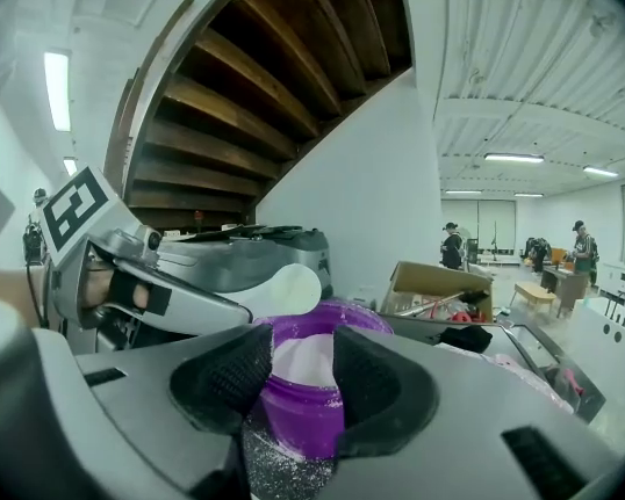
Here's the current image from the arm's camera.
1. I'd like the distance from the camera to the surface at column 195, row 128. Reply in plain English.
2.7 ft, roughly.
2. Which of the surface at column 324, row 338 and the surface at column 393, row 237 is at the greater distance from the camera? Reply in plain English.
It would be the surface at column 393, row 237.
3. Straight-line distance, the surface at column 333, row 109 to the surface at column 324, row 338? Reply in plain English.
~5.3 ft
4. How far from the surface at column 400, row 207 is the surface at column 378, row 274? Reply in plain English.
Around 2.0 ft.
